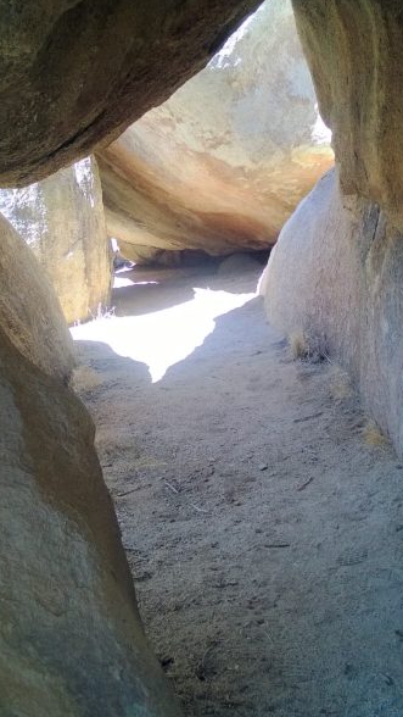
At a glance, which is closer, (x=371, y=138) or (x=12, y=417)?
(x=12, y=417)

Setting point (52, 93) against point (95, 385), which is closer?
point (52, 93)

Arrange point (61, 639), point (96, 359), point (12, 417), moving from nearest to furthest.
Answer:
point (61, 639)
point (12, 417)
point (96, 359)

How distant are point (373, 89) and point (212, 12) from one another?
2.06 feet

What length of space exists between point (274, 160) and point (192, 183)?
114 cm

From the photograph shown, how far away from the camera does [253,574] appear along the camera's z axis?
2389 mm

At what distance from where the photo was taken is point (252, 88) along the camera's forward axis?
7.40 meters

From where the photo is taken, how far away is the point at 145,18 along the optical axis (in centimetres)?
179

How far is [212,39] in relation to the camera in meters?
2.20

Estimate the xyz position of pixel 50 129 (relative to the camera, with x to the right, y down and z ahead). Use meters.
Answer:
(-0.38, -0.58, 1.82)

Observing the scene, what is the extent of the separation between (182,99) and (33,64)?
20.7 feet

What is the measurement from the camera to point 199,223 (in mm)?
9557

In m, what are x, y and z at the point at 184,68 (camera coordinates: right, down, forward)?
(-0.05, -0.92, 2.25)

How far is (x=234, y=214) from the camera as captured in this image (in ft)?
29.3

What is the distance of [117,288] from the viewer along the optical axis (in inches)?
405

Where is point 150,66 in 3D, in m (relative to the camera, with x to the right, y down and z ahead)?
(-0.15, -0.83, 2.03)

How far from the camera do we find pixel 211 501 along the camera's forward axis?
3.04 metres

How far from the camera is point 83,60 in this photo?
168 cm

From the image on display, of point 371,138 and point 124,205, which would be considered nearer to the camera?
point 371,138

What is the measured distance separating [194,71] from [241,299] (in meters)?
5.46

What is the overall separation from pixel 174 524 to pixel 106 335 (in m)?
3.91

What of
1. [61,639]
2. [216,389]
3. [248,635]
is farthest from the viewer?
[216,389]

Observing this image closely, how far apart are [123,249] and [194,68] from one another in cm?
993
